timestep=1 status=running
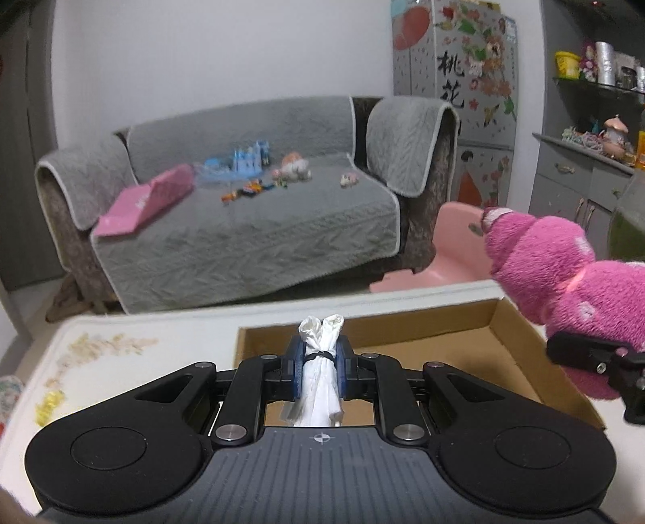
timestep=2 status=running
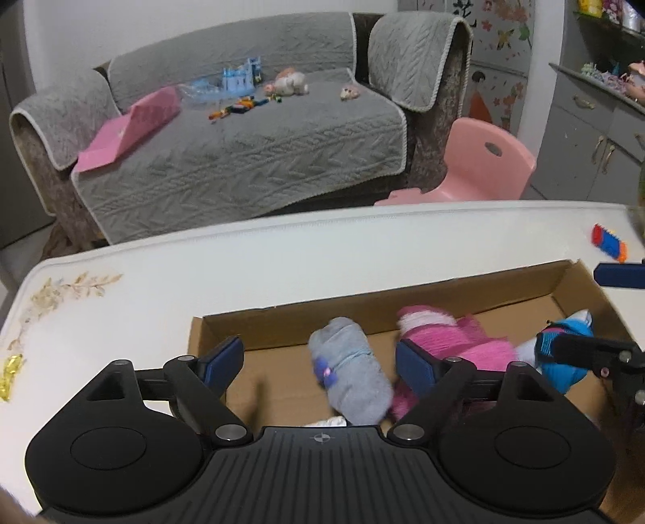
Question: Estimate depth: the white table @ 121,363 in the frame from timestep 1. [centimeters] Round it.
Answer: 31

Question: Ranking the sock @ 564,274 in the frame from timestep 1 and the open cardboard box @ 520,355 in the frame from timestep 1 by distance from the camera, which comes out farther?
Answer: open cardboard box

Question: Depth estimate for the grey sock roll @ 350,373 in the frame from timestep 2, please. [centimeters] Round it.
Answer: 16

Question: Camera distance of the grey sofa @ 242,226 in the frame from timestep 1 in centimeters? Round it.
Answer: 95

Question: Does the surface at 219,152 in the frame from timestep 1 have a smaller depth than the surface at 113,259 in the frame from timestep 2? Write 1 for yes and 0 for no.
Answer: 0

